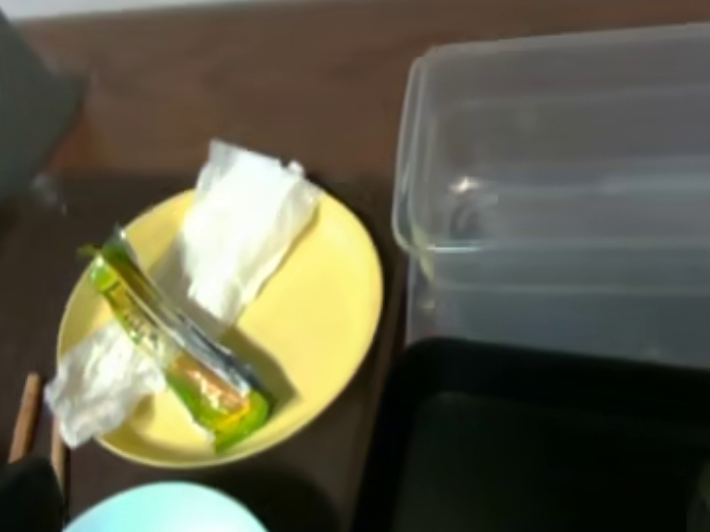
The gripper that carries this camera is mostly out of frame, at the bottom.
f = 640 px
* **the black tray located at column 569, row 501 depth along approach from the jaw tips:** 14 cm
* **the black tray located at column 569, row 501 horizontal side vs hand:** Right
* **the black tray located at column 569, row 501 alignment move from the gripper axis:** 9 cm right / 13 cm down
